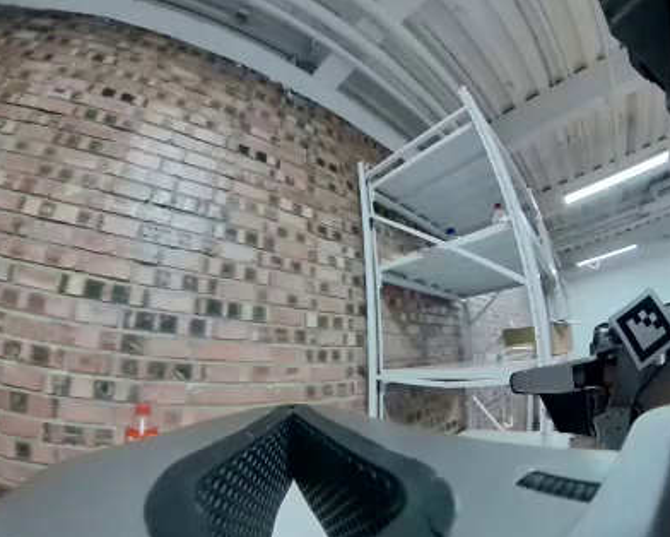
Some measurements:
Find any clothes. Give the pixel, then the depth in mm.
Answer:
not in the image
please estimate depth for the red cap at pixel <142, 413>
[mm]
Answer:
366
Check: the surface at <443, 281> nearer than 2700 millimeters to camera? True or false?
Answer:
true
